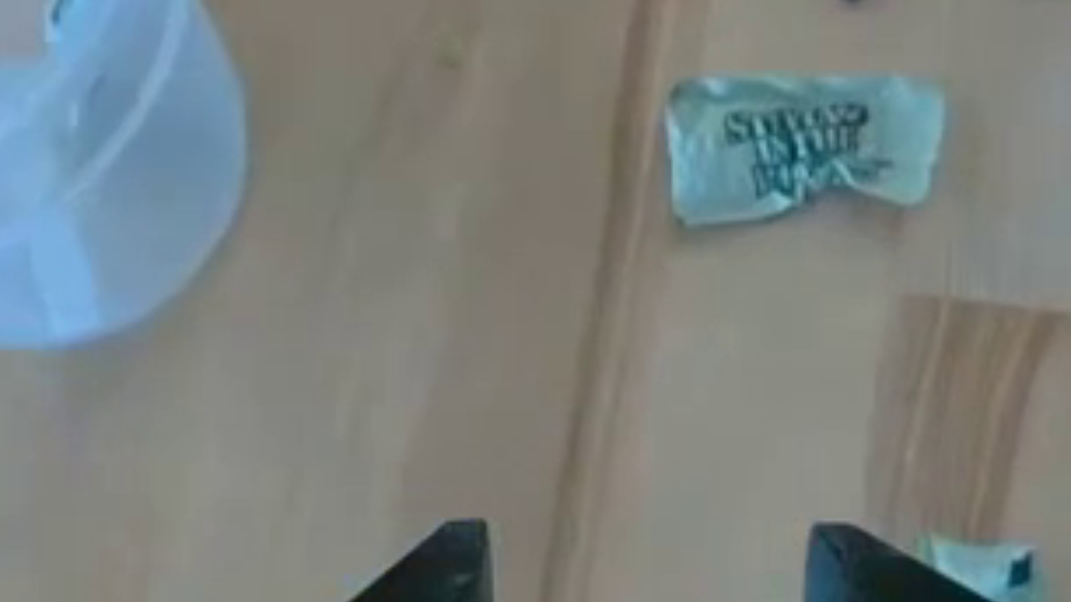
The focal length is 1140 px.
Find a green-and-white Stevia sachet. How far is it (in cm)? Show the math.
Pixel: (785, 138)
Endpoints: (670, 150), (939, 150)
Size in the image = 939 - 670 = 269 px
Physical size: about 5.4 cm
Depth = focal length * physical size / size in the image = 1140 * 5.4 / 269 = 22.9 cm
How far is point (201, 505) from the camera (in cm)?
22.5
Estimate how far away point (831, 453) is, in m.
0.214
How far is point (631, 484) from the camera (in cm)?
21.7
